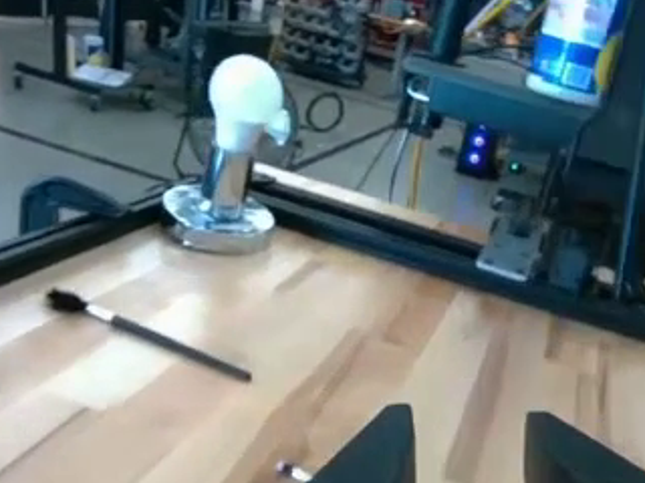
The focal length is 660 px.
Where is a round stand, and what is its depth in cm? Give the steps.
Pixel: (232, 236)
Endpoints: (164, 210), (270, 235)
Apparent span = sqrt((270 - 164)^2 + (235 - 210)^2) = 109 px
Real span: about 9.0 cm
Depth = focal length * real span / apparent span = 660 * 9.0 / 109 = 54.5 cm
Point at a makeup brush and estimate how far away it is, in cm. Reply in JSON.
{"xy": [65, 300], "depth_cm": 42.3}
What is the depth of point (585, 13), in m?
0.803
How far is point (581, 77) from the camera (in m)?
0.840
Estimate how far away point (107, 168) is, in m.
3.003
